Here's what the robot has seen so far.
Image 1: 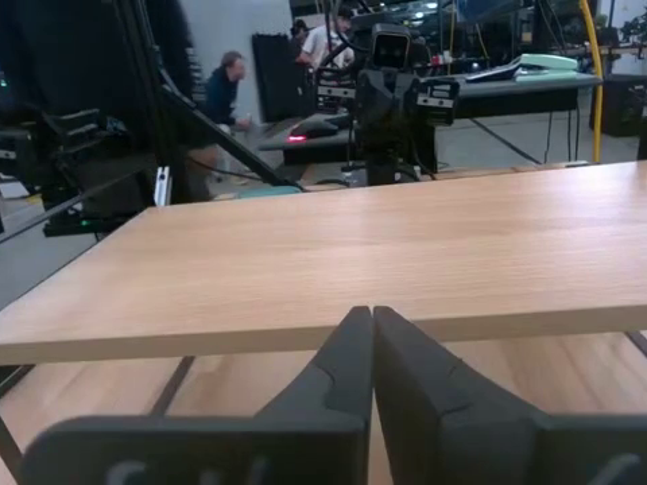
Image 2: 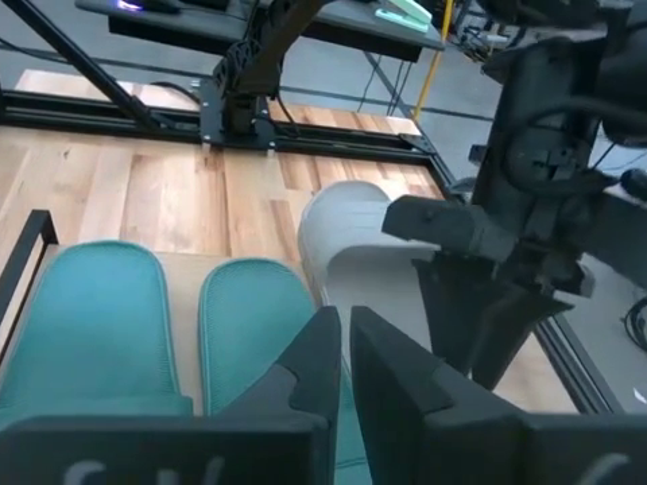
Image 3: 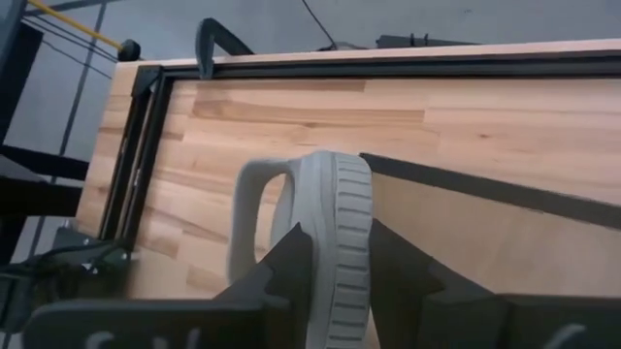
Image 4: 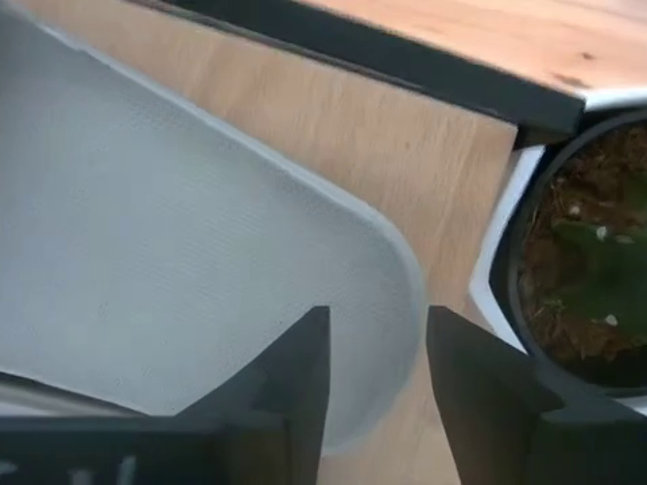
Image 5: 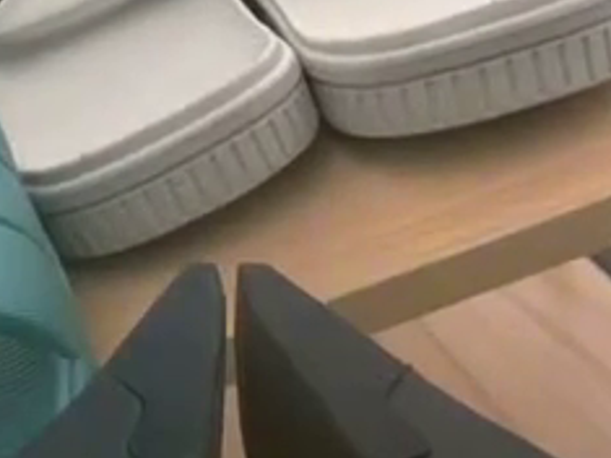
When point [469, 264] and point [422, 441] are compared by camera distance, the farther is point [469, 264].
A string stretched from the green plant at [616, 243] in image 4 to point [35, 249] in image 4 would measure 7.3 inches.
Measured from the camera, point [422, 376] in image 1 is 2.7 inches away.
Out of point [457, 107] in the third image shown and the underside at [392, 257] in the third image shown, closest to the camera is the underside at [392, 257] in the third image shown.
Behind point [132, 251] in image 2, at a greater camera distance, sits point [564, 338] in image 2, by 2.8 inches.
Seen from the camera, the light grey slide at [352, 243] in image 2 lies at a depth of 12.3 inches.
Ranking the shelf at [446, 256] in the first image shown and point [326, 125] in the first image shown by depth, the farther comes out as point [326, 125] in the first image shown.
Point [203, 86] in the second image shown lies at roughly 31.2 inches from the camera.
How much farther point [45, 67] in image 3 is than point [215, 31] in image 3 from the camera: 79.3 inches.
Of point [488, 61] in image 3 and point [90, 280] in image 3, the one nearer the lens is point [488, 61] in image 3.
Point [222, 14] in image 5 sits 9.8 inches from the camera.
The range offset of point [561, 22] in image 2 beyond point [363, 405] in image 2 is 5.6 inches.
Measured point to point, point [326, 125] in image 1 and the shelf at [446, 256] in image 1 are 37.3 inches apart.
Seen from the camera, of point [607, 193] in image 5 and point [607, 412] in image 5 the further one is point [607, 412] in image 5.
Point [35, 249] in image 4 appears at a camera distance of 5.5 inches.
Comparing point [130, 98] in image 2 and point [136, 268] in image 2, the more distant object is point [130, 98] in image 2.
